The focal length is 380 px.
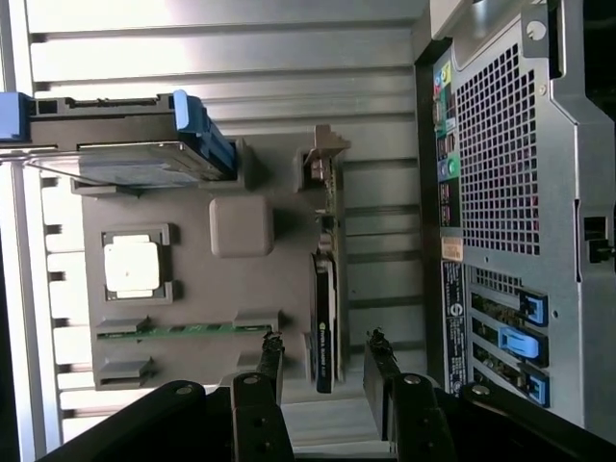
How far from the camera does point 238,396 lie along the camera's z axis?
3.70 inches

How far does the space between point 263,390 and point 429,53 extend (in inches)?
11.14

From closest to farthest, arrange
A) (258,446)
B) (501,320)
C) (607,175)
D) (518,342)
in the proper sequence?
1. (258,446)
2. (607,175)
3. (518,342)
4. (501,320)

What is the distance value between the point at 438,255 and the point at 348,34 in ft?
0.661

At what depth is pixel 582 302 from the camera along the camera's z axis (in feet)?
0.527

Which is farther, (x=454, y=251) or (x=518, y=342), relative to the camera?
(x=454, y=251)

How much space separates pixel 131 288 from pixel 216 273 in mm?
66

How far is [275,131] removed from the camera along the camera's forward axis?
12.67 inches

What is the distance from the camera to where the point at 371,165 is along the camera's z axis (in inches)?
12.80

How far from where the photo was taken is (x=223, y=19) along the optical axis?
0.317m

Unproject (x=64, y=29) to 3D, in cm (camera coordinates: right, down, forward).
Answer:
(-20.5, -17.3, 31.5)

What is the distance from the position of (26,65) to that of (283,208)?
24.6 cm

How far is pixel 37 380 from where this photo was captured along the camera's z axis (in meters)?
0.323

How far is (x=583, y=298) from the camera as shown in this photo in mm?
160

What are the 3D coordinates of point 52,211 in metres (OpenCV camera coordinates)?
(-0.216, -0.021, 0.318)

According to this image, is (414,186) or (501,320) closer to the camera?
(501,320)

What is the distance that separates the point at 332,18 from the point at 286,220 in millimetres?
176

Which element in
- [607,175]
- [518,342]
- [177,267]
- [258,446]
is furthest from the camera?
[177,267]

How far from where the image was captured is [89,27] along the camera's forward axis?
1.035ft

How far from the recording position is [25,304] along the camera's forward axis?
31.9 cm

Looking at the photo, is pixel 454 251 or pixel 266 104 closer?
pixel 454 251

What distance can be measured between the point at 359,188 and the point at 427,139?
0.222 ft

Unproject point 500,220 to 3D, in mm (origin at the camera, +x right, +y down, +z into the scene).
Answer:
(113, -8, 220)
